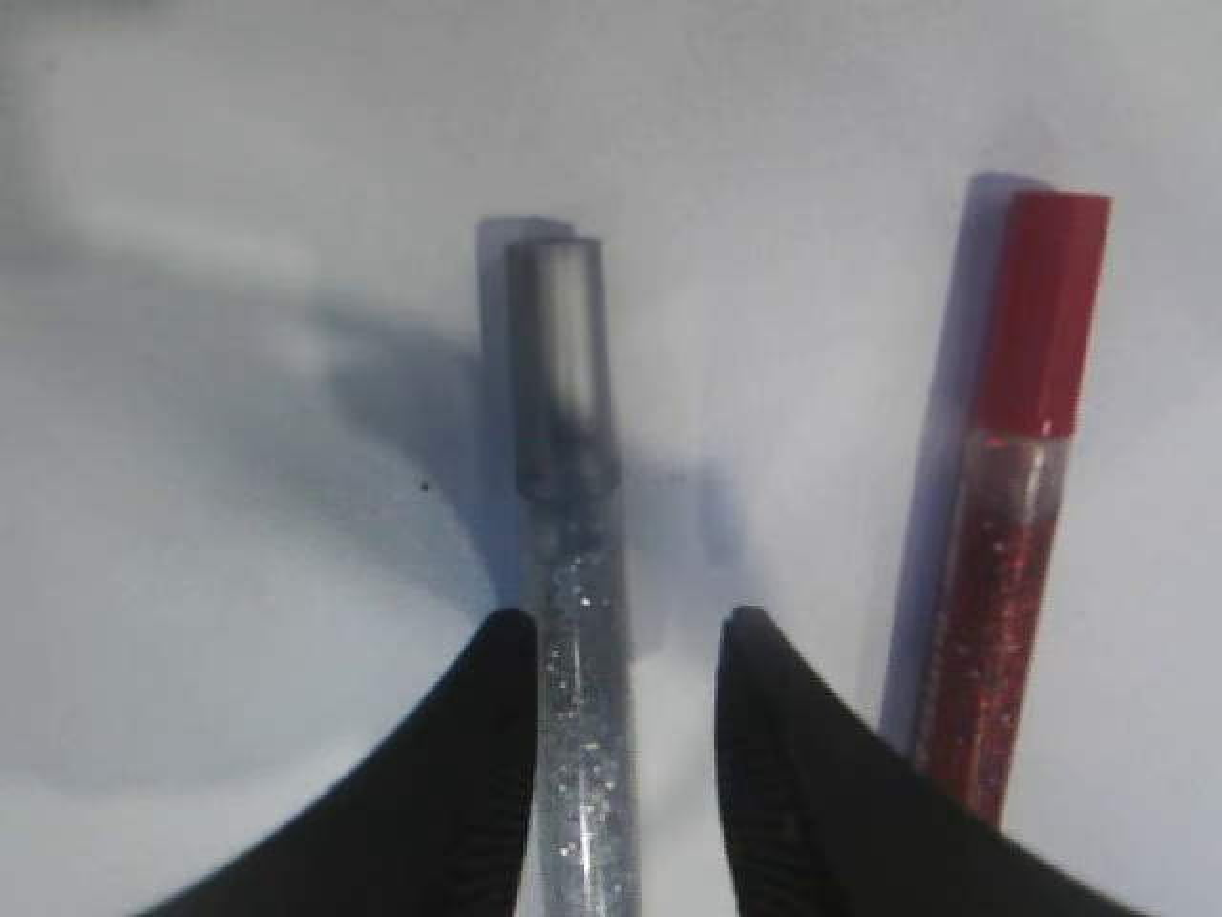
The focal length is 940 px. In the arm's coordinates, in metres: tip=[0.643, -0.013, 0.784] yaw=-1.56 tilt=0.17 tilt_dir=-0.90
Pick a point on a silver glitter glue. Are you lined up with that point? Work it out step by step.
Silver glitter glue: at (575, 575)
Spot straight below the gripper: (619, 643)
Gap right in the picture ~ -0.006 m
Gap up in the picture ~ 0.010 m
Picture right, in the arm's axes = (cos(yaw), sin(yaw)) = (cos(-1.56), sin(-1.56)) = (0.011, -1.000)
Picture up, in the arm's axes = (-sin(yaw), cos(yaw)) = (1.000, 0.011)
Move = gap right * picture right + gap up * picture up = -0.006 * (0.011, -1.000) + 0.010 * (1.000, 0.011) = (0.010, 0.006) m
Goal = tip + move = (0.643, -0.013) + (0.010, 0.006) = (0.653, -0.007) m
Length of the move = sqrt(0.010**2 + 0.006**2) = 0.012 m
Lined up (within 0.02 m)? 0.012 < 0.02, so yes
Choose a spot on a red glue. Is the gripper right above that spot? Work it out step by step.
Red glue: at (1003, 537)
Spot straight below the gripper: (619, 643)
Gap right in the picture ~ 0.055 m
Gap up in the picture ~ 0.012 m
Picture right, in the arm's axes = (cos(yaw), sin(yaw)) = (cos(-1.56), sin(-1.56)) = (0.011, -1.000)
Picture up, in the arm's axes = (-sin(yaw), cos(yaw)) = (1.000, 0.011)
Move = gap right * picture right + gap up * picture up = 0.055 * (0.011, -1.000) + 0.012 * (1.000, 0.011) = (0.013, -0.055) m
Goal = tip + move = (0.643, -0.013) + (0.013, -0.055) = (0.656, -0.068) m
Length of the move = sqrt(0.013**2 + (-0.055)**2) = 0.057 m
Lined up (within 0.02 m)? 0.057 >= 0.02, so no
